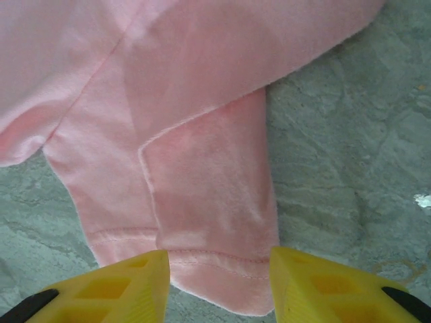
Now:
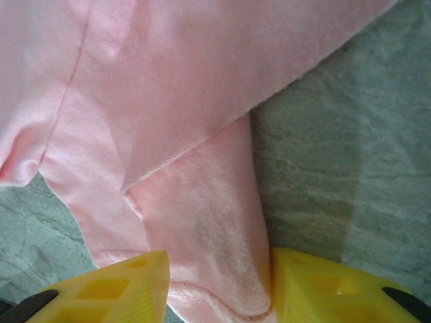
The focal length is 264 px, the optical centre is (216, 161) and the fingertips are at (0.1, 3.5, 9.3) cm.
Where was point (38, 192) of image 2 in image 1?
[19, 201]
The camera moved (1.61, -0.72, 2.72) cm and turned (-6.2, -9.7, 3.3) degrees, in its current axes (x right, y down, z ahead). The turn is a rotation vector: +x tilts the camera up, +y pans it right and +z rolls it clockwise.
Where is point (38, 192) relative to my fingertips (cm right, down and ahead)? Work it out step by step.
Same point in image 1: (19, 201)
Lens distortion: small
With the camera's turn undone = (19, 201) rotated by (6.2, 9.7, -3.3) degrees = (85, 178)
Disparity in x = 85 - 38 = 47 px
Pixels from centre = 85 - 216 = -131 px
Depth = (focal length * move right - pixels from centre * move ahead) / disparity = (264 * 1.61 - (-131) * 2.72) / 47 = (425.04 - (-356.32)) / 47 = 781.36 / 47 = 16.6 cm
Right of the camera ≈ -11.4 cm
Down from the camera ≈ 2.0 cm
Offset = (right, down, depth) - fingertips = (-11.4, 2.0, 16.6) - (0.1, 3.5, 9.3) = (-11.5, -1.5, 7.3) cm
Between the fingers? no
